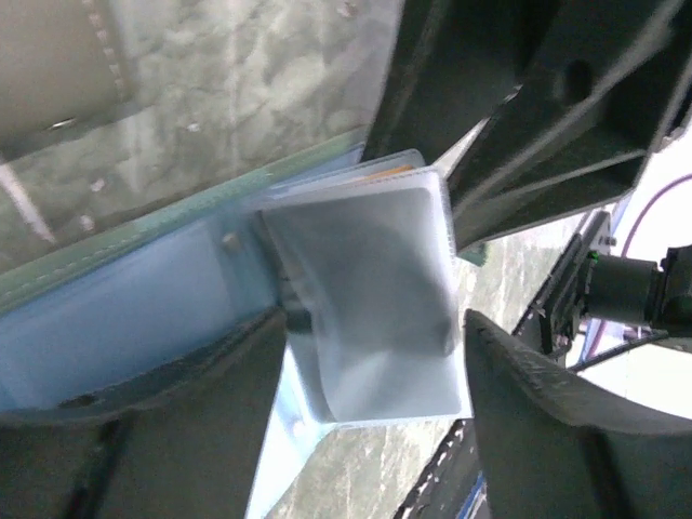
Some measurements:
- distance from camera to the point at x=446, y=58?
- About 12.8 centimeters from the camera.
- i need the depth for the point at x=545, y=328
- Somewhere near 36.8 centimeters.
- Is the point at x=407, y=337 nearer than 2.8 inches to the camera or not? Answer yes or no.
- No.
